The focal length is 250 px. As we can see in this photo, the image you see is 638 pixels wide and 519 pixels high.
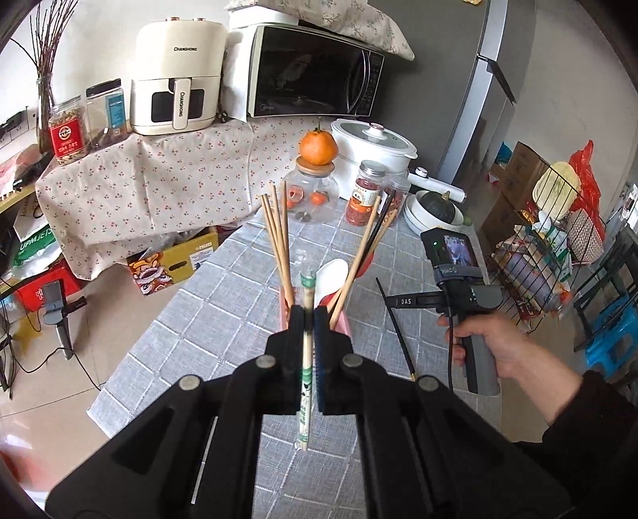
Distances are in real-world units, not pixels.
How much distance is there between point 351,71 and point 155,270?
805 millimetres

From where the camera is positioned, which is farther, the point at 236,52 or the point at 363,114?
the point at 363,114

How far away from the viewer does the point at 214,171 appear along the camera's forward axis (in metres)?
0.60

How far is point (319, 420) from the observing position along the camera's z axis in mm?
261

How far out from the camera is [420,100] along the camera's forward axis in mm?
717

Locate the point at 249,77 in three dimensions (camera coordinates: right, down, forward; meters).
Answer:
(-0.139, -0.413, 0.464)

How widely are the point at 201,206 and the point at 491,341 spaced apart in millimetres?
679

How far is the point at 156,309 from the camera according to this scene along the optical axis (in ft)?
1.92

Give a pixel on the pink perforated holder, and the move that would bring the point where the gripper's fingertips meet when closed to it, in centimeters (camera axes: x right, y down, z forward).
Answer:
(343,325), offset (4.1, 5.0, 13.9)

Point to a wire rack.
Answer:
[550, 255]

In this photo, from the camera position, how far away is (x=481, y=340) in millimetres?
216

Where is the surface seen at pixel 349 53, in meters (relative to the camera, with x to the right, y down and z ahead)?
(0.117, -0.566, 0.525)

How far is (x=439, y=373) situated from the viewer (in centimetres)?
32.6

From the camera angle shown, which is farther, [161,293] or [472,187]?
[472,187]

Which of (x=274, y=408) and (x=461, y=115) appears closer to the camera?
(x=274, y=408)

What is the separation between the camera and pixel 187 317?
0.33 metres

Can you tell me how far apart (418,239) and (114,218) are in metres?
0.77

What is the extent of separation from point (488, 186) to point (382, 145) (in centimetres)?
233.3

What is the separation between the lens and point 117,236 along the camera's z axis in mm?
477

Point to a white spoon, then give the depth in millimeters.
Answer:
(328, 275), 279 millimeters
